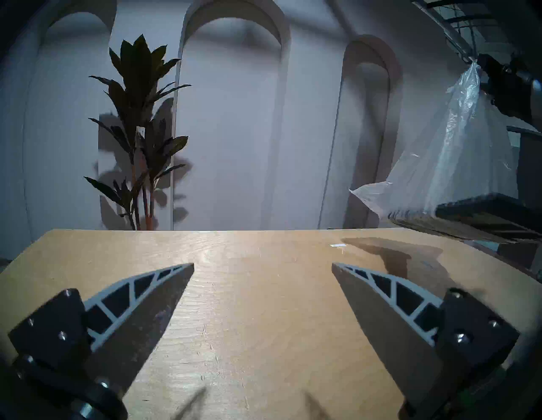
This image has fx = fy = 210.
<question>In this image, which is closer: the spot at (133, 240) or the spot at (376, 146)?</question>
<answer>Between the spot at (133, 240) and the spot at (376, 146), the one that comes first in depth is the spot at (133, 240).</answer>
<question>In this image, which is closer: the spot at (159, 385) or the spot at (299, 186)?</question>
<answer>Between the spot at (159, 385) and the spot at (299, 186), the one that comes first in depth is the spot at (159, 385).</answer>
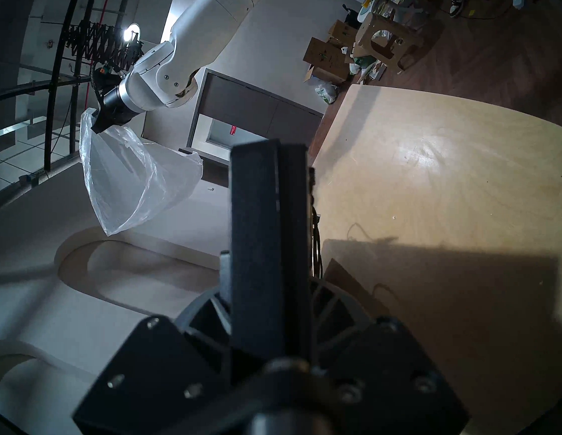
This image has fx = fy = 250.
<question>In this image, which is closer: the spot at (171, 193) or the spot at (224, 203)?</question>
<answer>Between the spot at (171, 193) and the spot at (224, 203), the one that comes first in depth is the spot at (171, 193).</answer>
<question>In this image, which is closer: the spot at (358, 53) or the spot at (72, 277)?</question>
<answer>Between the spot at (358, 53) and the spot at (72, 277), the one that comes first in depth is the spot at (72, 277).</answer>
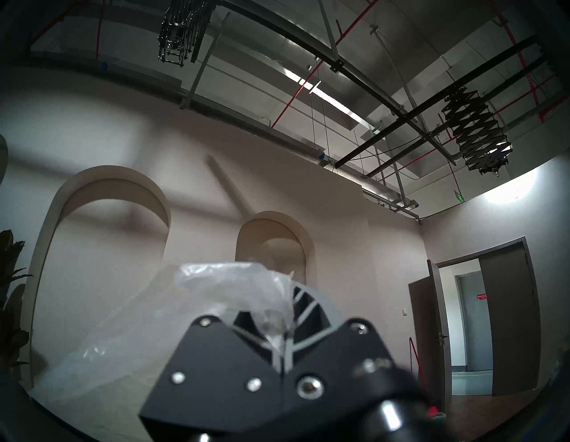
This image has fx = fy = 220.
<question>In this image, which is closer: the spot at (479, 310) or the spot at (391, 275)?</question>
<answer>Between the spot at (479, 310) and the spot at (391, 275), the one that comes first in depth is the spot at (391, 275).</answer>
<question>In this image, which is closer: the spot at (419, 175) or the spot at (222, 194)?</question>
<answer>Between the spot at (419, 175) and the spot at (222, 194), the one that comes first in depth is the spot at (222, 194).</answer>
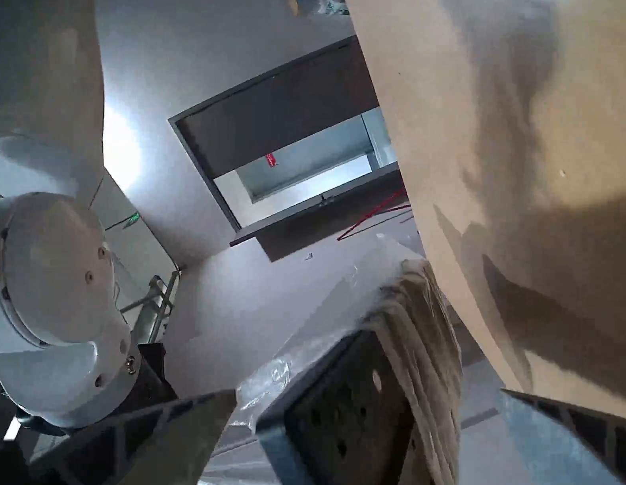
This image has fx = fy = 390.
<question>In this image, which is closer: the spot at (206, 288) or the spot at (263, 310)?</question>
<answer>Between the spot at (206, 288) and the spot at (263, 310), the one that comes first in depth is the spot at (263, 310).</answer>
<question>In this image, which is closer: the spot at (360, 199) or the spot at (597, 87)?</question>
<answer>Between the spot at (360, 199) and the spot at (597, 87), the one that comes first in depth is the spot at (597, 87).</answer>
